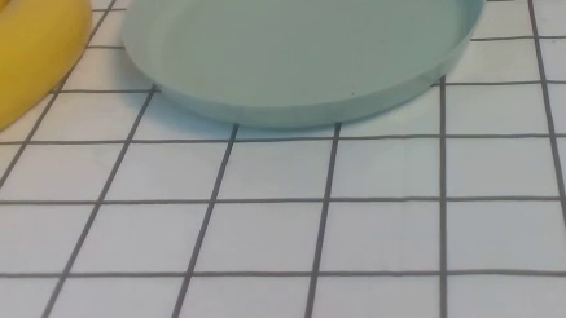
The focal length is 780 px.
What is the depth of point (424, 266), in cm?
29.2
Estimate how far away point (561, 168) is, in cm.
32.9
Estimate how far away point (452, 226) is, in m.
0.307
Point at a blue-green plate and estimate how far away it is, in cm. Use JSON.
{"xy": [292, 25], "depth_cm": 42.3}
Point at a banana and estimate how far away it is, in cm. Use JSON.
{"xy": [33, 43], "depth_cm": 37.2}
